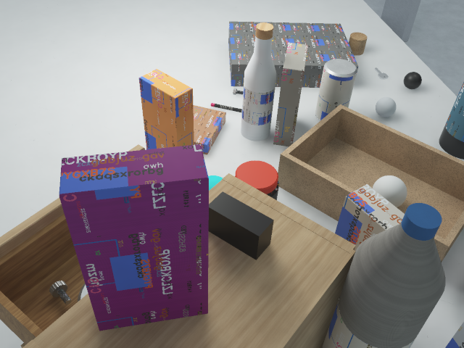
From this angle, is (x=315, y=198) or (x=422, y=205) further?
(x=315, y=198)

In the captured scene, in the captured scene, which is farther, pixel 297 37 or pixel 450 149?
pixel 297 37

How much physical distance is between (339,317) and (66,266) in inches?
13.07

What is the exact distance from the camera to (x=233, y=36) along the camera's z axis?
1.162 meters

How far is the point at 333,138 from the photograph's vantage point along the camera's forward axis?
977 mm

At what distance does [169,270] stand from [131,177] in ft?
0.329

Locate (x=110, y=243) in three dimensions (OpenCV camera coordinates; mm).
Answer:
(-89, 51, 353)

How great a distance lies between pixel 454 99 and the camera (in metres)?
1.107

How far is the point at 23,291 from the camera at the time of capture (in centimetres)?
56.4

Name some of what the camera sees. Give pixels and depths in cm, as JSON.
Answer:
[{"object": "can", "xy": [336, 86], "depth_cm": 95.4}]

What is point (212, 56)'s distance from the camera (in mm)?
1204

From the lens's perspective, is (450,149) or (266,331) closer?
(266,331)

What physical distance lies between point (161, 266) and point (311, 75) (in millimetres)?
808

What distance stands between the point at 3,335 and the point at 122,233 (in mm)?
419

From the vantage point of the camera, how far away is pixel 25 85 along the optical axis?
3.548ft

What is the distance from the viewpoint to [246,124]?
3.125 feet

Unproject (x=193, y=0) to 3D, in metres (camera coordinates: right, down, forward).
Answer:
(-0.113, -0.515, 1.436)

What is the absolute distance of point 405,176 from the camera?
0.908 m
